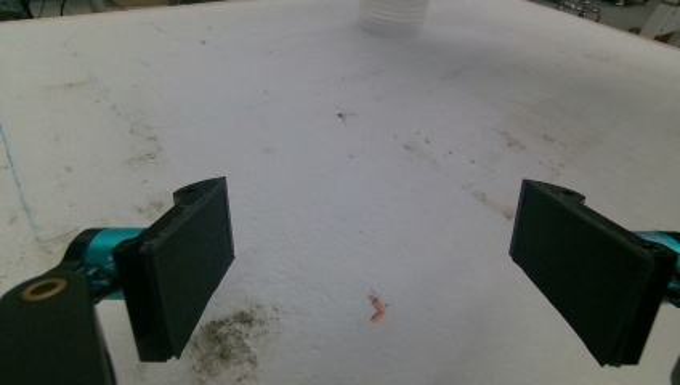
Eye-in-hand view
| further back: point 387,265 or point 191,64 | point 191,64 |
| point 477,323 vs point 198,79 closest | point 477,323 |
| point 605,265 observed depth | 7.2 centimeters |
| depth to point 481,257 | 15.8 centimeters |
